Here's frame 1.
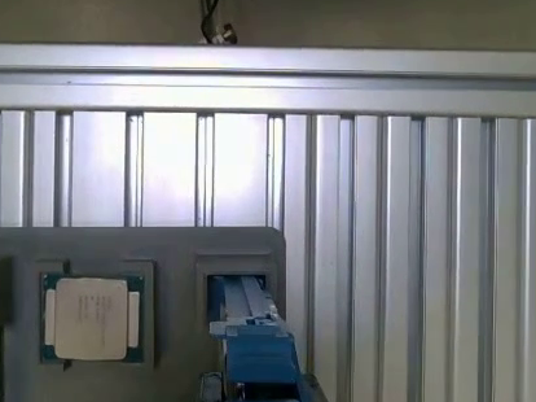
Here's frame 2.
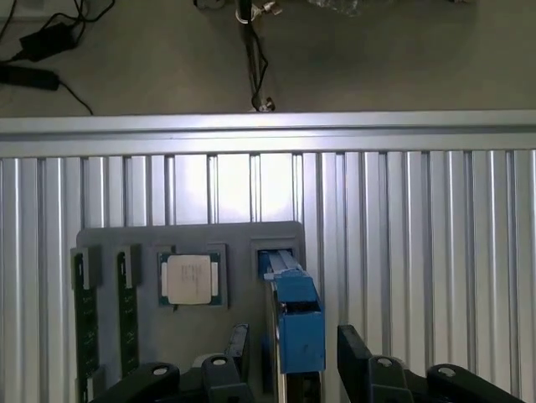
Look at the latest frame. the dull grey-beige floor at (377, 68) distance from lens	117 cm
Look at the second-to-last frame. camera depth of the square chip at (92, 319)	25 cm
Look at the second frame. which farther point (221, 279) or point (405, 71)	point (405, 71)
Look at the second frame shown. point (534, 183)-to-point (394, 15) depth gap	87 cm
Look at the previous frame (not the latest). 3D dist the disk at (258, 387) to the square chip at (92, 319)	15 cm
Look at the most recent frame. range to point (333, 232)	30 cm
